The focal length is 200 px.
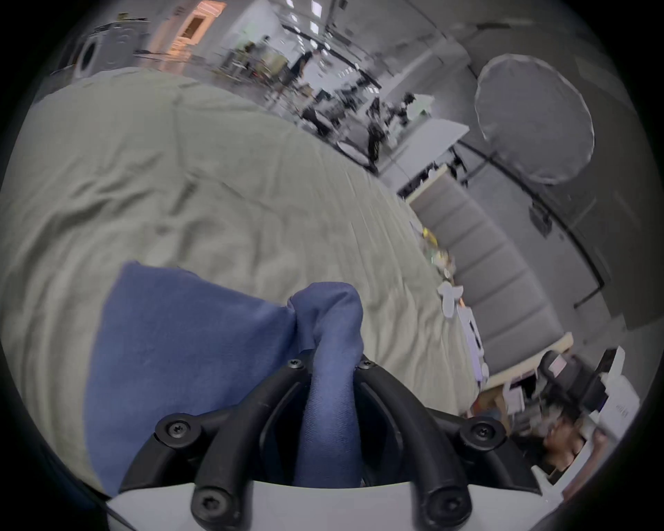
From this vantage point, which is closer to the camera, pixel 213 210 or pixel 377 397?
pixel 377 397

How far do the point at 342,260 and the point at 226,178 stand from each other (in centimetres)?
23.3

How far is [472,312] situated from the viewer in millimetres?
691

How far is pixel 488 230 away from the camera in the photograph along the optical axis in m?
0.719

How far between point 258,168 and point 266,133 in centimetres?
24.8

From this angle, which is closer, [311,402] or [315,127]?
[311,402]

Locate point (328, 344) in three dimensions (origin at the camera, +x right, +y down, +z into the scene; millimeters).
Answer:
(-2, 42, 100)

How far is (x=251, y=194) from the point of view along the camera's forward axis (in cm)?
27.5

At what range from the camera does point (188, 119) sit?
274 millimetres

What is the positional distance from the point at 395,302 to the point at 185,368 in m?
0.352

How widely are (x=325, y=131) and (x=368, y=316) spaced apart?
3988 millimetres

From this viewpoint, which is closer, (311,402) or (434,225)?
(311,402)

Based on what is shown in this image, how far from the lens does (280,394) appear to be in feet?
0.216

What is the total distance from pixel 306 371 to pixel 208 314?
0.085 meters

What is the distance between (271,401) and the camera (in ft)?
0.200

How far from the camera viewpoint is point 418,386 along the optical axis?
0.265 m

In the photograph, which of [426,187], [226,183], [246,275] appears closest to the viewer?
[246,275]

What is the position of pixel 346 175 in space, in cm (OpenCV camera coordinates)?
(5.1, -34.1, 68.4)

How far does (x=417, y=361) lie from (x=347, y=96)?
4.300 metres

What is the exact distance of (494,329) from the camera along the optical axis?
590 mm

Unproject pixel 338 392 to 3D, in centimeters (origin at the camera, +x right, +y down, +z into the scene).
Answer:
(0.3, 5.6, 7.6)

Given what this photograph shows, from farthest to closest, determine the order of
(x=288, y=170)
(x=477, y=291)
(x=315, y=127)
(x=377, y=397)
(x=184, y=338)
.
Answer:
(x=315, y=127) > (x=477, y=291) > (x=288, y=170) > (x=184, y=338) > (x=377, y=397)

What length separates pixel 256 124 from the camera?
47.9 cm
